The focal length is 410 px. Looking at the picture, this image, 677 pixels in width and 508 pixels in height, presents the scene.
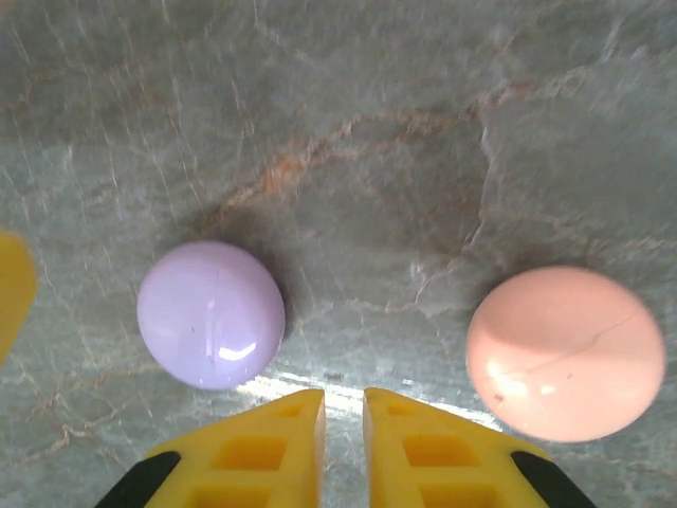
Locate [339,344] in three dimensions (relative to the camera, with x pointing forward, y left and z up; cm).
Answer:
(14.1, 0.1, -3.2)

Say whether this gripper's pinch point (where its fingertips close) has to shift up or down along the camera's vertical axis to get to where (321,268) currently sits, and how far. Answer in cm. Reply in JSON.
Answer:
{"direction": "up", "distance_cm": 2.9}

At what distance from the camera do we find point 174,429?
0.543 feet

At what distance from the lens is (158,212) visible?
145 mm

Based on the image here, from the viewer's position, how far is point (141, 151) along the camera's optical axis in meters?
0.14

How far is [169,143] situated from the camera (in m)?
0.14

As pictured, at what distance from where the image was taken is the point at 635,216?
113 mm

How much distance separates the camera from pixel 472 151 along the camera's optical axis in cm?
11.8

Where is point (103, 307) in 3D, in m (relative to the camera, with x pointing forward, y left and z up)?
(0.159, 0.093, -0.022)

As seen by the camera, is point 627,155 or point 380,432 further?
point 627,155

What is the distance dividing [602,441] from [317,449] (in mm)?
105

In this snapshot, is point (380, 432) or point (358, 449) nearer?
point (380, 432)

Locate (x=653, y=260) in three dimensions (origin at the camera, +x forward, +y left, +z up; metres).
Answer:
(0.115, -0.087, -0.003)

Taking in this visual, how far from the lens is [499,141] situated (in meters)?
0.12

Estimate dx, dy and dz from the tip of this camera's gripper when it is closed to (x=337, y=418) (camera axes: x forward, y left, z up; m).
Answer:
(0.055, 0.002, -0.025)

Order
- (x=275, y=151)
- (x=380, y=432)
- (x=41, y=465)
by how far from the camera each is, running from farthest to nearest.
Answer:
(x=41, y=465), (x=275, y=151), (x=380, y=432)

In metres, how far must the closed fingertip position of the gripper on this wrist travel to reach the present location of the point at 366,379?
0.05

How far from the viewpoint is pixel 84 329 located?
0.16 meters

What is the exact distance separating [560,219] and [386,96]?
6.1cm

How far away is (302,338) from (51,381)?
0.12 meters

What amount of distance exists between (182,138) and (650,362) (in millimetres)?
149

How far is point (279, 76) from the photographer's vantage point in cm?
12.5

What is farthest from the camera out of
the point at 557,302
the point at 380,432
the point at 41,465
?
the point at 41,465

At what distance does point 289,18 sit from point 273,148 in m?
0.04

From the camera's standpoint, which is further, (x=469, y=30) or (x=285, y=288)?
(x=285, y=288)

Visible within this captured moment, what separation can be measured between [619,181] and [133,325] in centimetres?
17.0

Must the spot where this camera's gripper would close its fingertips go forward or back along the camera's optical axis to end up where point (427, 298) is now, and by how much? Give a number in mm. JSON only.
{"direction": "forward", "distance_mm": 38}
